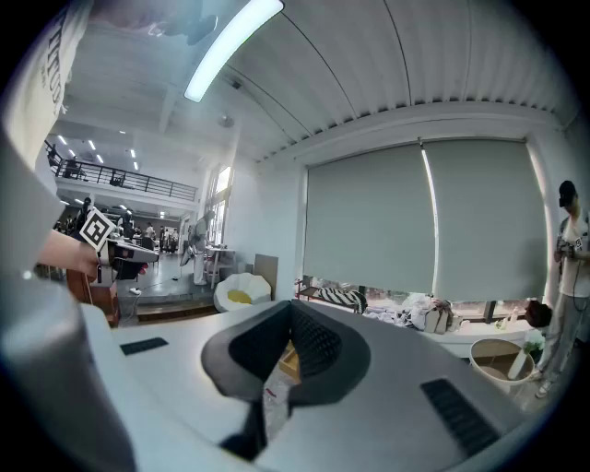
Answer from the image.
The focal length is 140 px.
The estimated depth of the drawer at x=287, y=360 from the camera is 0.83 m.
By my estimate, the spot at x=296, y=175 is 2.17 m from the camera.
Taking depth into account, the spot at x=189, y=171 and the drawer at x=287, y=360 are 8.04 m apart.
Relative to the camera, the spot at x=189, y=171 sits at a depth of 5.61 m.
Between the spot at x=256, y=220 and the spot at x=367, y=213, the more distant from the lens is the spot at x=256, y=220.
